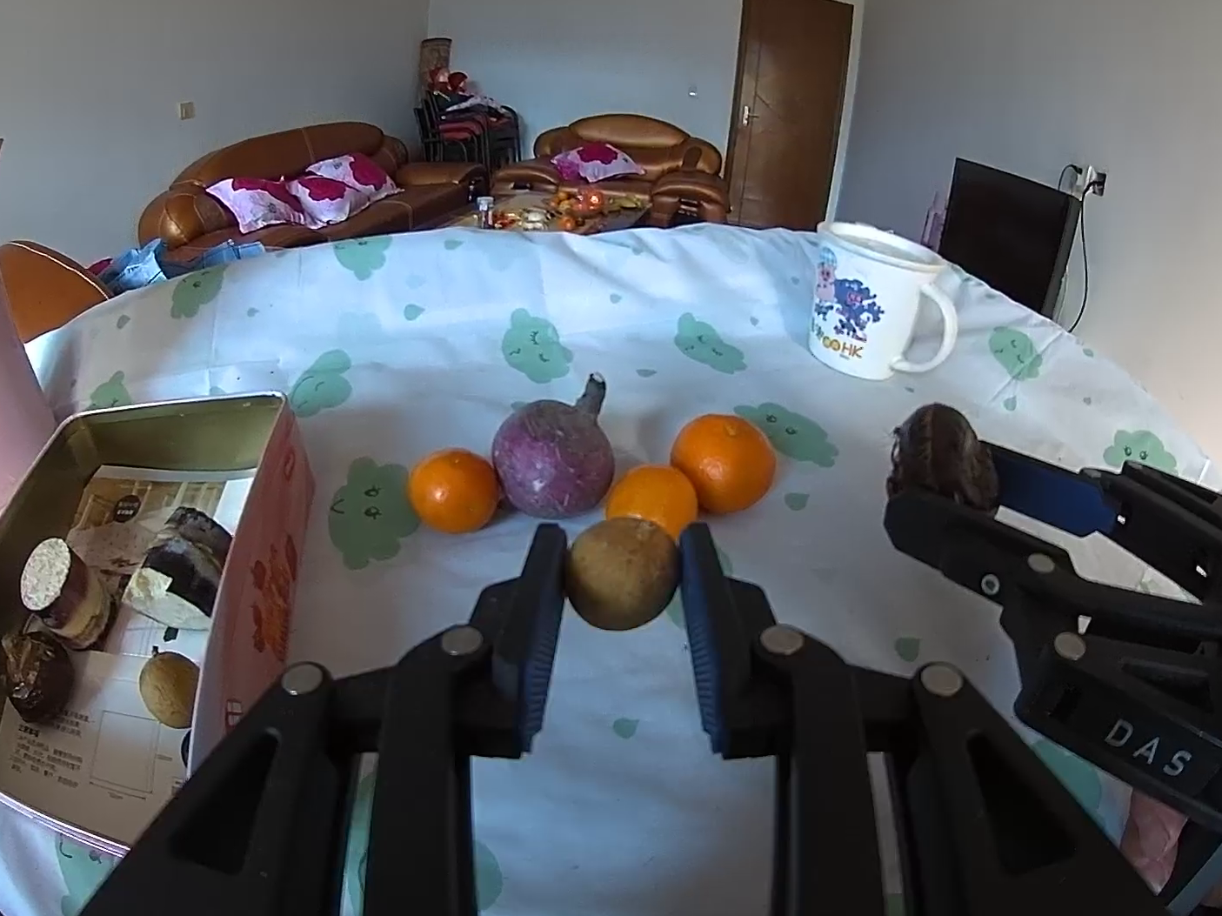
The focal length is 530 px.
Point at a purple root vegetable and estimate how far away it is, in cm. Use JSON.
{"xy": [552, 456], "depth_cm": 20.0}
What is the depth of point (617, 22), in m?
3.362
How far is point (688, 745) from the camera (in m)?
0.140
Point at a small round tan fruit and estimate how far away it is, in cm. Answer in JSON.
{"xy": [620, 565], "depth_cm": 10.5}
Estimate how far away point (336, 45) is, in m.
2.544
